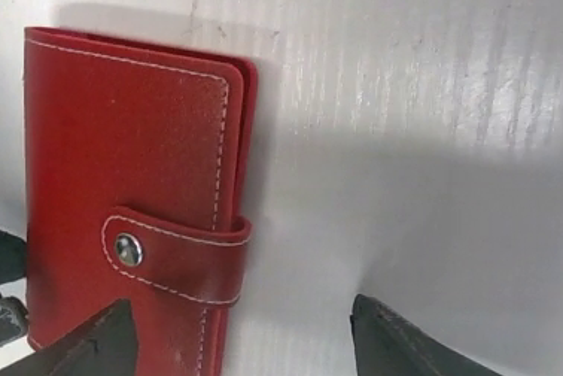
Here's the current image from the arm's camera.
<question>By how much, and which way, is the card holder at 136,127 off to the side of the gripper?</question>
<answer>0.029m to the left</answer>
<question>Estimate how much forward motion is left before the fingertips come level with the card holder at 136,127.</question>
<answer>0.041m</answer>
